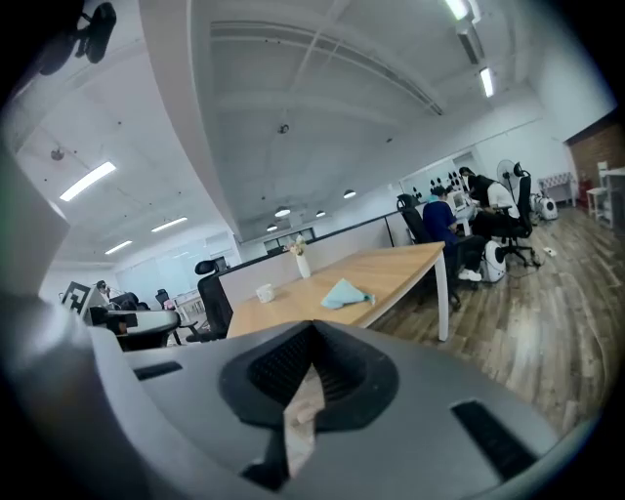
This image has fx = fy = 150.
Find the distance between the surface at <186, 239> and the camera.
approx. 157.2 inches
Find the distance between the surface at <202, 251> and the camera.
approx. 166.5 inches
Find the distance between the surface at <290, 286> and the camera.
approx. 38.5 inches
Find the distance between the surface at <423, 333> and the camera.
approx. 36.7 inches
